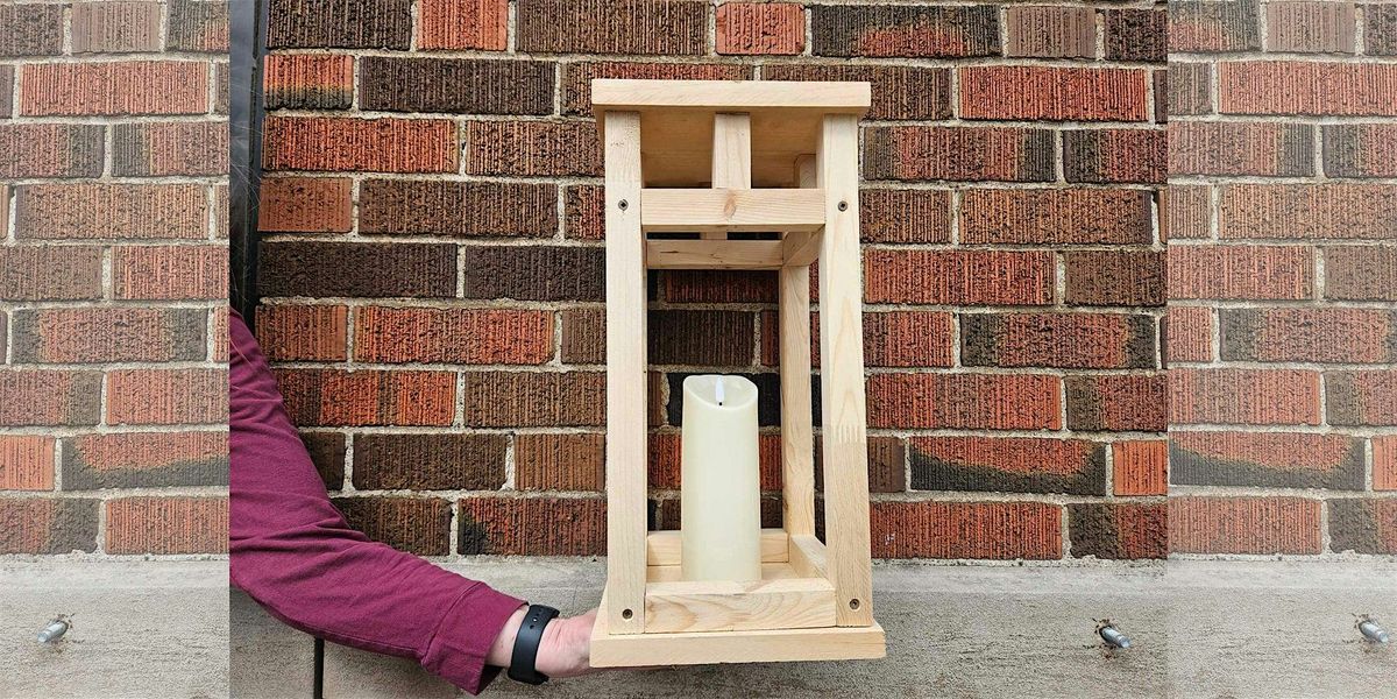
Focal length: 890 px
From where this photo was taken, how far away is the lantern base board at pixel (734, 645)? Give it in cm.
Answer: 68.8 cm.
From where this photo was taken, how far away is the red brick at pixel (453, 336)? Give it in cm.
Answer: 95.9 cm.
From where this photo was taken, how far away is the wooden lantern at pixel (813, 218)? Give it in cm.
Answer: 69.5 cm.
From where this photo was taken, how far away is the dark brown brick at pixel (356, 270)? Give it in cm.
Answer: 95.8 cm.
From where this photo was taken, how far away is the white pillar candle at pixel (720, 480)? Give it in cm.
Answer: 73.6 cm.
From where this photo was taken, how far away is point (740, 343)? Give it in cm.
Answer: 96.3 cm.
